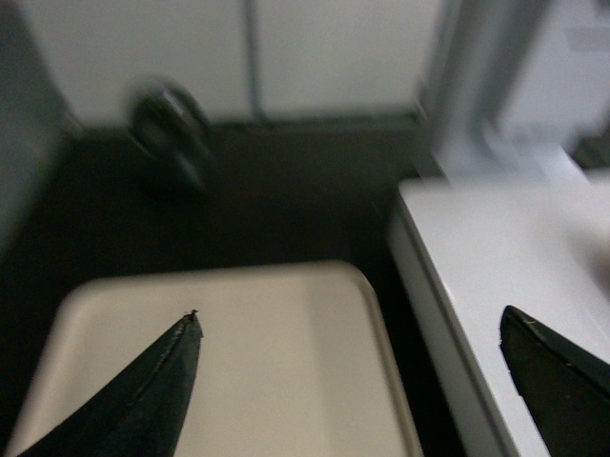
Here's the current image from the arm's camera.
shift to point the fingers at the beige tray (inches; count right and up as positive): -1, -8
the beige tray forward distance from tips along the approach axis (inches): 6
